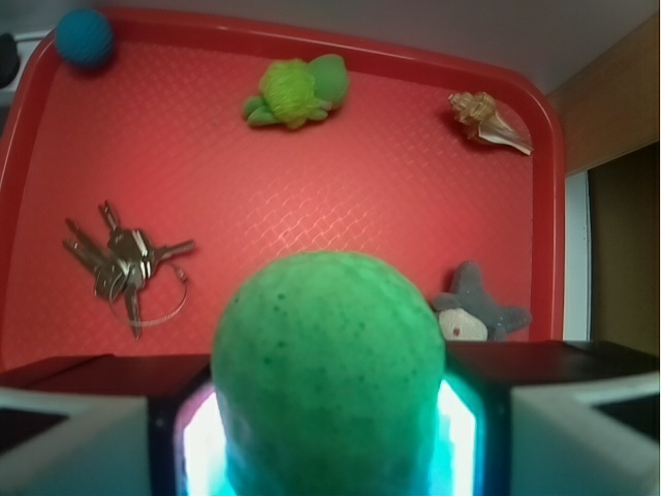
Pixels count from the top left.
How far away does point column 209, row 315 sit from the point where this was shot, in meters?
Around 0.238 meters.
